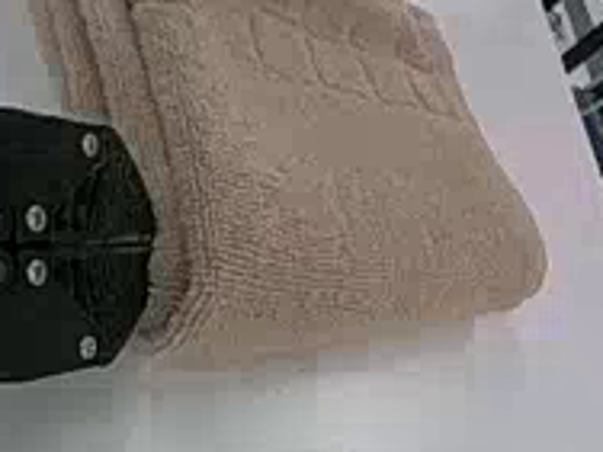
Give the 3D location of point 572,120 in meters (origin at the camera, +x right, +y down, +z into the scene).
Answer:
(0.215, -0.084, 0.530)

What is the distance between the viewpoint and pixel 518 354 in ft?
1.078

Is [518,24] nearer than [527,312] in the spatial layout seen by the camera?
No

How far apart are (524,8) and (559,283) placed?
0.320 m

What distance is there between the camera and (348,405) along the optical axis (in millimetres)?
252

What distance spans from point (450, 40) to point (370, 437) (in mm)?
322

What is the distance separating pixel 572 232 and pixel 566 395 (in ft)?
0.439

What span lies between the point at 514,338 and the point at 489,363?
0.030m

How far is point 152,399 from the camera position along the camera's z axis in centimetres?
21.4

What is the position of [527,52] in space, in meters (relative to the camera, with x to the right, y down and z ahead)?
(0.185, -0.142, 0.553)

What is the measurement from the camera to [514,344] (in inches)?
13.06

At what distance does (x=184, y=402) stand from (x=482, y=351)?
0.502ft

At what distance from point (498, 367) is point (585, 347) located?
0.086 meters

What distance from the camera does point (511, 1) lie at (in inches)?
23.38

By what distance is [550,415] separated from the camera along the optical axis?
317 millimetres

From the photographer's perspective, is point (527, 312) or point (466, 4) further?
point (466, 4)

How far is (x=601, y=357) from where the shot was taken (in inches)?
14.65

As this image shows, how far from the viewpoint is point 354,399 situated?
0.835 feet

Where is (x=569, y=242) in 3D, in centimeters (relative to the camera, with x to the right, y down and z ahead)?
(16.9, 1.0, 42.2)

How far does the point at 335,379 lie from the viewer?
0.255 m
